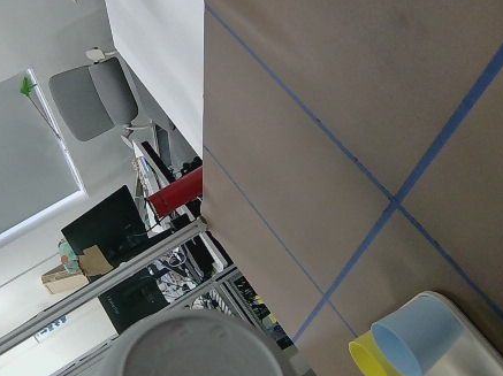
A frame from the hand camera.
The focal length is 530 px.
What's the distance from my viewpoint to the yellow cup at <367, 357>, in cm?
73

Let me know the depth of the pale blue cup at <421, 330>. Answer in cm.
60

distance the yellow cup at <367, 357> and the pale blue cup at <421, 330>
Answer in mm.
155

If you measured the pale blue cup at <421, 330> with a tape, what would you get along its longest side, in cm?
10

